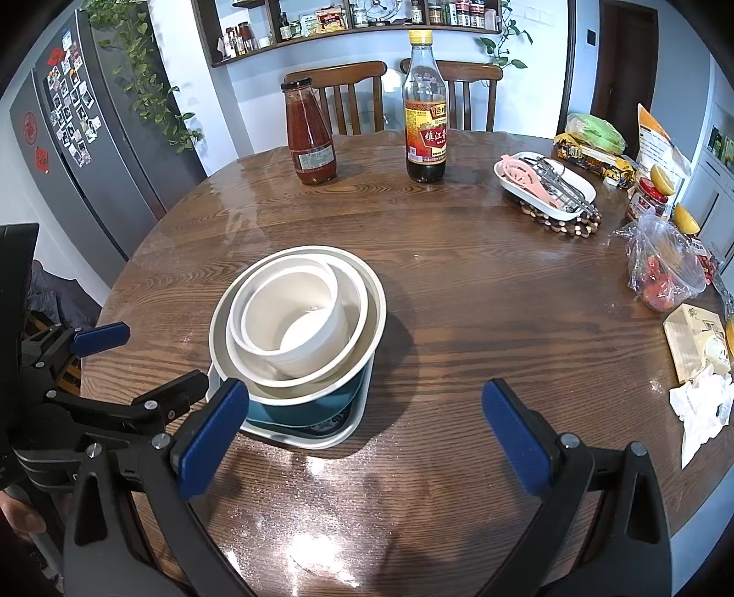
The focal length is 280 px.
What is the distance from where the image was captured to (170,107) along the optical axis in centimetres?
84.5

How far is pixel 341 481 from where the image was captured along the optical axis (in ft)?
0.613

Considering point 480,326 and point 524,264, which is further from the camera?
point 524,264

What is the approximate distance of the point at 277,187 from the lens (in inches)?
18.25

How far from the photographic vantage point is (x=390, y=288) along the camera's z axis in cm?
29.5

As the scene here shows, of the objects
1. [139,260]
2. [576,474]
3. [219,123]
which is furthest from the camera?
[219,123]

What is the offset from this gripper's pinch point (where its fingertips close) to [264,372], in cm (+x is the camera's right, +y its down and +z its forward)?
(-7.3, 1.3, 5.3)

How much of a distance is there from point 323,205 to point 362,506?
1.252ft

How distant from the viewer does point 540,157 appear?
1.152 feet

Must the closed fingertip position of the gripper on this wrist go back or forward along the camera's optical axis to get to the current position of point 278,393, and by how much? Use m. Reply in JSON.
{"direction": "forward", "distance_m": 0.041}

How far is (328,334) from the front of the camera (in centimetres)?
17.7

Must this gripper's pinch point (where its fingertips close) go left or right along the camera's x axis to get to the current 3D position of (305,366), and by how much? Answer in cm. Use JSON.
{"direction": "left", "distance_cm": 4.2}

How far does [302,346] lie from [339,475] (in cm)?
11.4

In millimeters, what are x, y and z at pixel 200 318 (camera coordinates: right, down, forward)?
(-205, 21, 300)

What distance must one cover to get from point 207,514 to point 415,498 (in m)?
0.184

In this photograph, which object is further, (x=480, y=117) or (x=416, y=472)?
(x=480, y=117)

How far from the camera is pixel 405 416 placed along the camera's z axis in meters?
0.215

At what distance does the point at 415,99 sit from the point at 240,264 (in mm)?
325

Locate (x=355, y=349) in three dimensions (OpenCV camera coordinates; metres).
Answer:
(-0.009, 0.032, 0.182)

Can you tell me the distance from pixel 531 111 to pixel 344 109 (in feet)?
3.227

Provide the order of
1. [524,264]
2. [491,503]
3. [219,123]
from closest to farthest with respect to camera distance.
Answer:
[491,503]
[524,264]
[219,123]

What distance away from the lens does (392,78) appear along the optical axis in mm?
1007

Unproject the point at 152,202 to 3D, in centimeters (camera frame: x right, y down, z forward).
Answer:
(-95.1, -43.3, 91.3)

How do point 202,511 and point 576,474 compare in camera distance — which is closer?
point 576,474

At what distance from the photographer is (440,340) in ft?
0.827

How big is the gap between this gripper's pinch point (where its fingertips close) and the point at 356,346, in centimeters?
5.5

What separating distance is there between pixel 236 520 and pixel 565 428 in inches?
11.60
